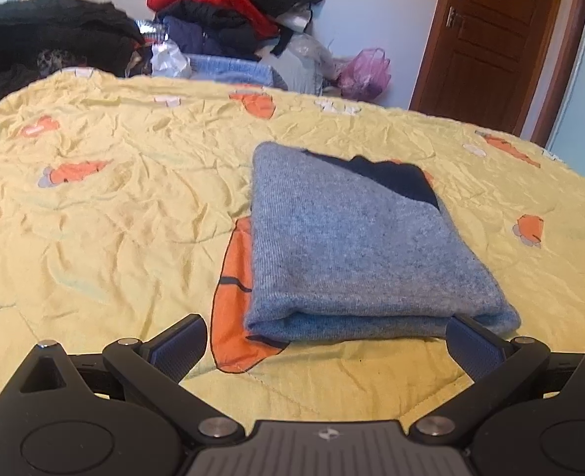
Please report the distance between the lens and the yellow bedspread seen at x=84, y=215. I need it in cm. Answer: The depth is 31.7 centimetres.
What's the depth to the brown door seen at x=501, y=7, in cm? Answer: Estimated at 189.7 centimetres.
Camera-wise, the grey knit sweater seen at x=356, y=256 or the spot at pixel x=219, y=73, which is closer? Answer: The grey knit sweater seen at x=356, y=256 is nearer.
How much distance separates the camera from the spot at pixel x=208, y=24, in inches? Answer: Estimated at 60.4 inches.
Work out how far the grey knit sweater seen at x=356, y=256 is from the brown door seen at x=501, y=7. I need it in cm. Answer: Close to 265.3 centimetres.
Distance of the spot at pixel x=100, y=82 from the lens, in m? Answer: 0.655 metres from the camera.
